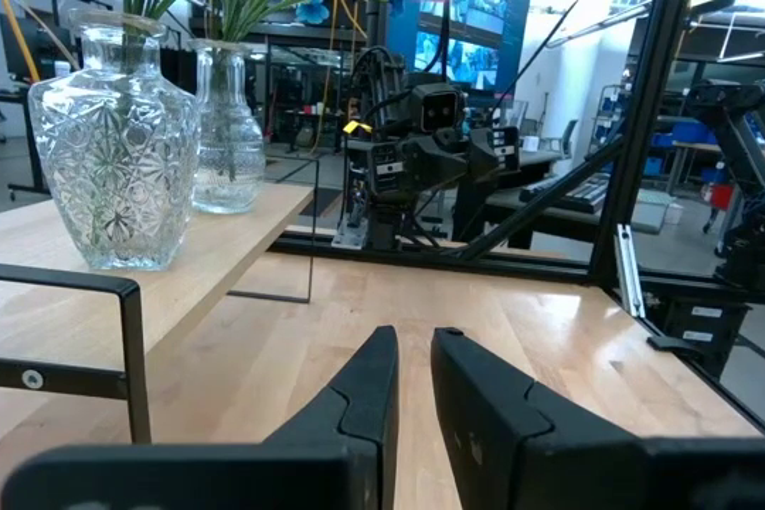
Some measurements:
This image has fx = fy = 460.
<question>Report the depth value at the vase at (114, 118). Give it in meters. No need to be exact. Tell me briefly.</question>
<answer>I'd estimate 0.21 m.</answer>
<question>Vertical misalignment, gripper frame, to the vase at (114, 118): how much and which way? Give it in meters. No need to be exact. Tell me briefly.</question>
<answer>Target offset 0.04 m up.</answer>
<question>left/right distance from the fingertips to the vase at (114, 118)
Give it in meters. No need to be exact. Tell me briefly.</question>
<answer>0.13 m to the left, approximately.</answer>
